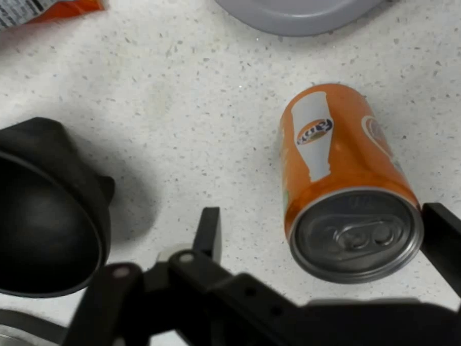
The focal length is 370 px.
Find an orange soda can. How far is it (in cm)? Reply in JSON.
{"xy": [337, 147], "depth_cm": 15.8}
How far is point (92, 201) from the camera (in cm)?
21.0
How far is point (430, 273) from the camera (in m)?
0.310
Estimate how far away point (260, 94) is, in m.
0.226
